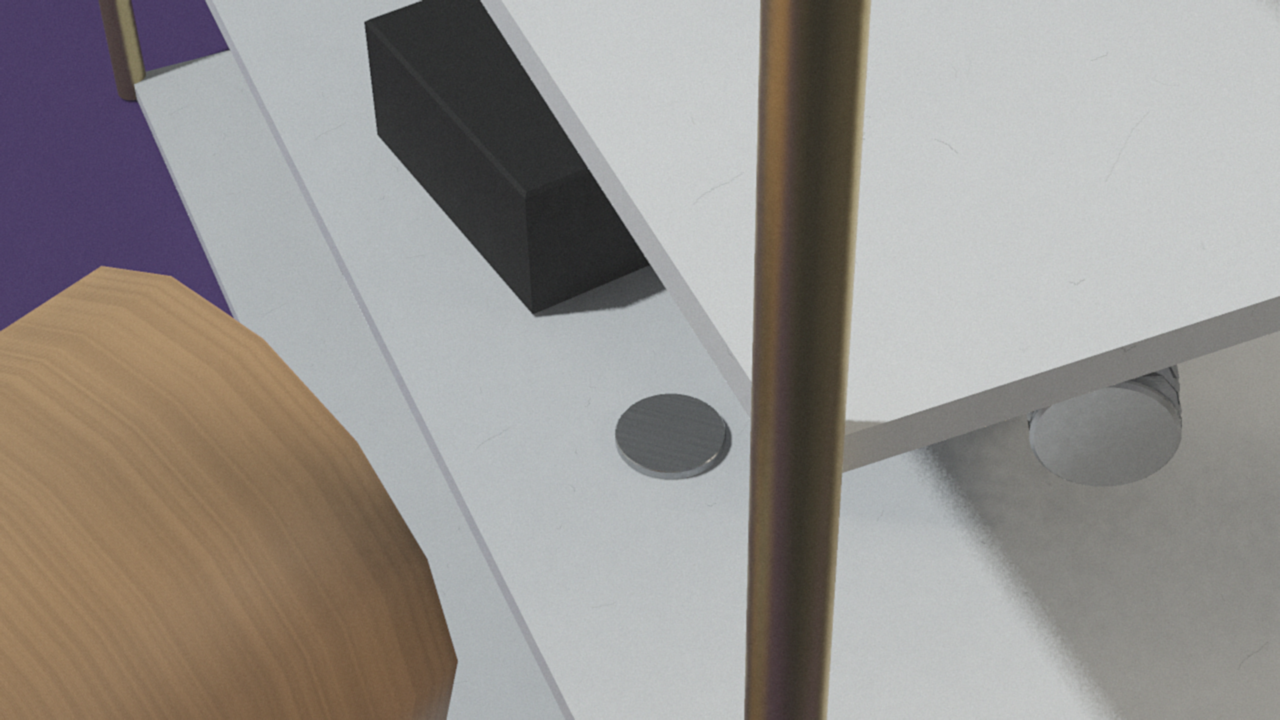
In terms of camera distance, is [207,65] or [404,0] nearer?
[404,0]

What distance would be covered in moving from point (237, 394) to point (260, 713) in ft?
0.107

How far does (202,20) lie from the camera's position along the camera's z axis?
77.1 centimetres

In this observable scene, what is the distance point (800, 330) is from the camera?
230 millimetres

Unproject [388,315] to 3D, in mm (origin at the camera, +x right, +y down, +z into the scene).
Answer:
(-48, -9, 461)

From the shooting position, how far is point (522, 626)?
1.343 feet

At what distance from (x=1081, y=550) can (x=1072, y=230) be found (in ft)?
0.502

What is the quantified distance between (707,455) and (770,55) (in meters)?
0.225

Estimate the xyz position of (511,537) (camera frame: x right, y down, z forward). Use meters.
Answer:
(-0.022, 0.031, 0.420)

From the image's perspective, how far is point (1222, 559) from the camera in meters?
0.413

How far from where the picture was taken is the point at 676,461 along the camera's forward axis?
0.429 meters

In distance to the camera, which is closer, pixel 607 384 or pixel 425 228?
pixel 607 384

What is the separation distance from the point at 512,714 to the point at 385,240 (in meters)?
0.136

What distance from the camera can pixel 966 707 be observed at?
1.283 ft

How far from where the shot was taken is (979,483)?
1.401ft

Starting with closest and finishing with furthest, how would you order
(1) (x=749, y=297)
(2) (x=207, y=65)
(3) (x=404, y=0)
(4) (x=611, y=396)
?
(1) (x=749, y=297) < (4) (x=611, y=396) < (3) (x=404, y=0) < (2) (x=207, y=65)

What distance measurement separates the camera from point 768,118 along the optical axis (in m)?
0.215

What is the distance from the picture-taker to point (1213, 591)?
40.8 cm

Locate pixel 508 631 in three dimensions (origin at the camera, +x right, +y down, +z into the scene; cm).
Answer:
(-3.2, 6.5, 57.7)

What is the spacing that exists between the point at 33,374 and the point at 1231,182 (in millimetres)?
136

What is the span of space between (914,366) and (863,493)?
6.72 inches

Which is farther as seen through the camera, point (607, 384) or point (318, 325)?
point (318, 325)

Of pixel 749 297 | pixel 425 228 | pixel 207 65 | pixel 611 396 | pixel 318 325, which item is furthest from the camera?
pixel 207 65
